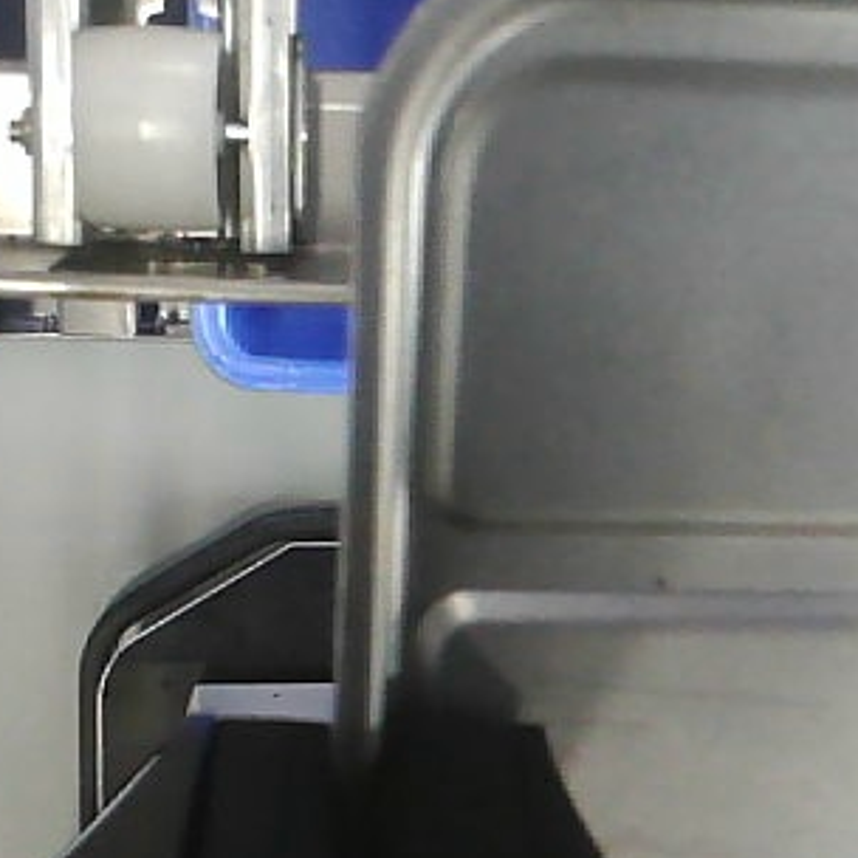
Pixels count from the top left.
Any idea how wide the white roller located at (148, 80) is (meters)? It's about 0.024 m across.
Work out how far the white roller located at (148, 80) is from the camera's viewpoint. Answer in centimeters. Somewhere near 22.2 cm.
